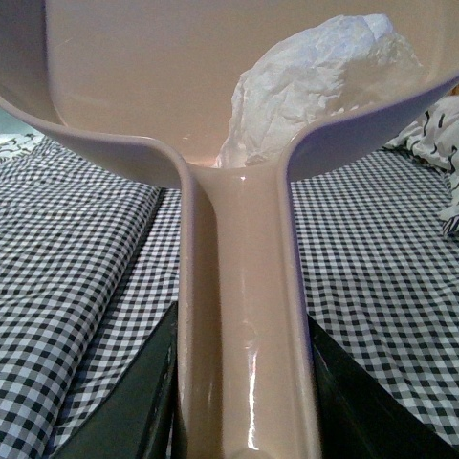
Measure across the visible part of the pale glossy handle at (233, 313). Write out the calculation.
True size ≈ 2.7 cm
Endpoints: (180, 317), (304, 308)
Apparent size = √((304 − 180)² + (317 − 308)²) = 124 px
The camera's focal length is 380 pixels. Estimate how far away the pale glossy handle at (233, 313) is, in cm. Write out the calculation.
Distance = focal length × true size / apparent size = 380 × 2.7 / 124 = 8.3 cm
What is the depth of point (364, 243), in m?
0.74
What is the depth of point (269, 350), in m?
0.08
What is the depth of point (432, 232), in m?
0.75
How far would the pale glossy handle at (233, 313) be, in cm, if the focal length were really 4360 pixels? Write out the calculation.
Distance = focal length × true size / apparent size = 4360 × 2.7 / 124 = 94.9 cm
